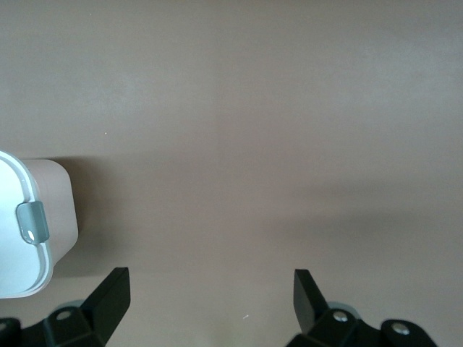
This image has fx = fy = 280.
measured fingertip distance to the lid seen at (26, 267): 16 inches
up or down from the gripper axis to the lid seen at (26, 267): down
